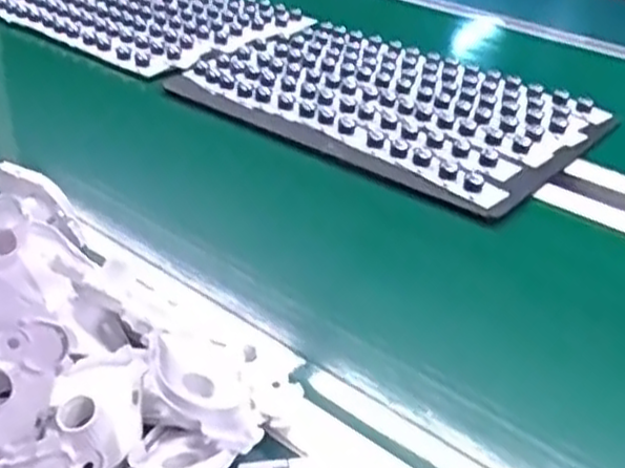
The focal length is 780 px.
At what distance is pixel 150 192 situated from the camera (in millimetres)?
1123

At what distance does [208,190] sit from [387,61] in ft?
0.98

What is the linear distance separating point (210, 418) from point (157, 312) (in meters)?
0.12

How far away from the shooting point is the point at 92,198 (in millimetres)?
1195

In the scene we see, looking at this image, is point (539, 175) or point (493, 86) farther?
point (493, 86)

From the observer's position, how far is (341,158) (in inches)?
34.61

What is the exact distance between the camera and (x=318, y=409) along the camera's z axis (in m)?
0.57

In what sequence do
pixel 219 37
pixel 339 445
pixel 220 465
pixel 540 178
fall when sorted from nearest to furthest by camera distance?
pixel 220 465 → pixel 339 445 → pixel 540 178 → pixel 219 37

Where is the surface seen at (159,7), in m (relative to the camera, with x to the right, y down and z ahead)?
(-0.233, -0.343, 1.181)

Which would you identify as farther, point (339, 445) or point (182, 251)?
point (182, 251)

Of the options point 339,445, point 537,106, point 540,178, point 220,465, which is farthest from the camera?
point 537,106

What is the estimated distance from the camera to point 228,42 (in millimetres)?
1089

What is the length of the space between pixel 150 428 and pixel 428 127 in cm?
52.8

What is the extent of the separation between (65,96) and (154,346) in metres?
0.72

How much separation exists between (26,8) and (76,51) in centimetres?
11.7

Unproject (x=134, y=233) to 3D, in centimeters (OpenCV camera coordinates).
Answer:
(-26.3, -0.1, 115.4)

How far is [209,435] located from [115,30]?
30.64 inches

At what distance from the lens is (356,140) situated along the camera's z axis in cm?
88.3

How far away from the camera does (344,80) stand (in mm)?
1005

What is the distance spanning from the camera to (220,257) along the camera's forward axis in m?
1.08

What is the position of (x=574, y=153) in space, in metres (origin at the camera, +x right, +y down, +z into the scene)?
(0.296, -0.091, 0.904)

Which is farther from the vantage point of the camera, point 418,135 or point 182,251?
point 182,251

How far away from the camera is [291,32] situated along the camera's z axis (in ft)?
3.78
